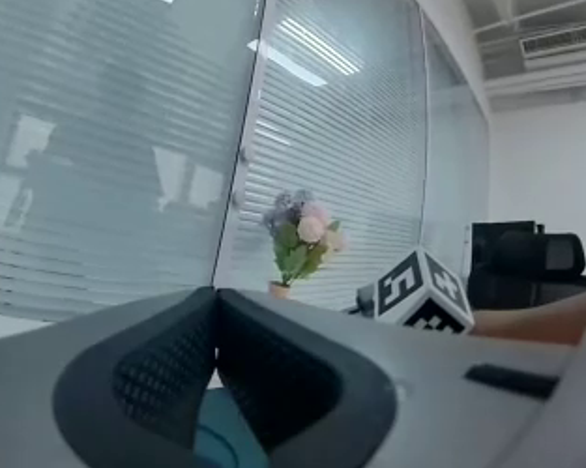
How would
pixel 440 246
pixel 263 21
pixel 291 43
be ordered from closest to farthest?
pixel 263 21, pixel 291 43, pixel 440 246

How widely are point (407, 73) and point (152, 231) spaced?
50.39 inches

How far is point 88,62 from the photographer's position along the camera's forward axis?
32.6 centimetres

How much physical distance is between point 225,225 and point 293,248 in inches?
5.90

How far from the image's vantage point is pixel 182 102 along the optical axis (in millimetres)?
469

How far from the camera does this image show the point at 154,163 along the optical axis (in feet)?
1.505

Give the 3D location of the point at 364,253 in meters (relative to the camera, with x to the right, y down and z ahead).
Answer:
(0.249, 0.072, 1.046)

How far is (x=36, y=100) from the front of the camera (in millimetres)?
285

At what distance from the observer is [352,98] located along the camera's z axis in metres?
0.874

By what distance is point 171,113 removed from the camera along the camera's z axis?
18.07 inches

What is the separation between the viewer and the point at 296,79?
26.77 inches

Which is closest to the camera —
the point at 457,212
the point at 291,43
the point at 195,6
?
the point at 195,6

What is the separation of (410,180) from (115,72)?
4.028 feet

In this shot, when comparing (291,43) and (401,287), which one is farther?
(291,43)

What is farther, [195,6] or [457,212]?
[457,212]

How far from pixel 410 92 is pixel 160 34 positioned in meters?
1.177

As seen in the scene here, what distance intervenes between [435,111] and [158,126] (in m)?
1.521

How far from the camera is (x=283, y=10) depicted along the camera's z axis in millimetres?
610

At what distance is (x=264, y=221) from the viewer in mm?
613

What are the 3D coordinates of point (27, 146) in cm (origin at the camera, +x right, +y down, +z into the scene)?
(-40.3, -10.9, 29.6)

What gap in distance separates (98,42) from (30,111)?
172 millimetres

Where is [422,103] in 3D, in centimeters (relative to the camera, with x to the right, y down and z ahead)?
(67.5, -60.2, 131.3)

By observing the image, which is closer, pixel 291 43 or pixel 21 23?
pixel 21 23
